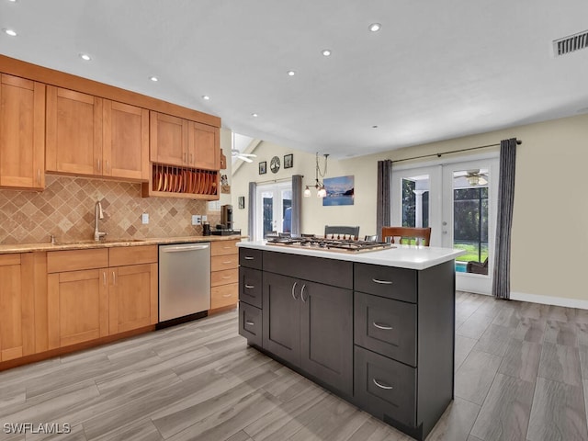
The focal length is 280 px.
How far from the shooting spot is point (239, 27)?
2.10 meters

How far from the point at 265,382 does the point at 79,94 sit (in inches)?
118

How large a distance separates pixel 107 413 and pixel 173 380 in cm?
43

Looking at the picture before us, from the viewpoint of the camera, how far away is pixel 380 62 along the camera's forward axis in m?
2.53

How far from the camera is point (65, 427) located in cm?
157

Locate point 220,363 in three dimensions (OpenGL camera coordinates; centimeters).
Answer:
(-59, -115, -229)

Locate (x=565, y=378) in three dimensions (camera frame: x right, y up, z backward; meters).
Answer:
(1.95, -1.14, -2.05)

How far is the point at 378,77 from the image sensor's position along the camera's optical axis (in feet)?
9.21

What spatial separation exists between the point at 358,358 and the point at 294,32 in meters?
2.31

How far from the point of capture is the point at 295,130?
458cm

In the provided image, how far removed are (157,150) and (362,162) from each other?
13.7ft

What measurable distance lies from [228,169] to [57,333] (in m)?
2.73

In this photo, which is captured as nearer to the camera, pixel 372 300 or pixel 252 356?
pixel 372 300

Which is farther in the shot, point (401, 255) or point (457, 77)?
point (457, 77)

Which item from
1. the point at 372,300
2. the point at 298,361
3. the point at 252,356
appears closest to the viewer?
the point at 372,300

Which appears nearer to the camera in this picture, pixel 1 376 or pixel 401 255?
pixel 401 255

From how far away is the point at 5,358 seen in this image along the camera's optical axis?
7.12ft

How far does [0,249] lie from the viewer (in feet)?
7.02

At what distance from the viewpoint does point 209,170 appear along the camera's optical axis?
12.2 ft

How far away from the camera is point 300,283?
1991 millimetres

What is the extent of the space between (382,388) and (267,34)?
8.27 ft

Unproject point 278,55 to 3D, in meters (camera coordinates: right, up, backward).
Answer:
(-0.13, 1.43, -2.46)

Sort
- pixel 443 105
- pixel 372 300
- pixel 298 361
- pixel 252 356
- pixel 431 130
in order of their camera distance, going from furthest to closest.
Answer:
pixel 431 130
pixel 443 105
pixel 252 356
pixel 298 361
pixel 372 300
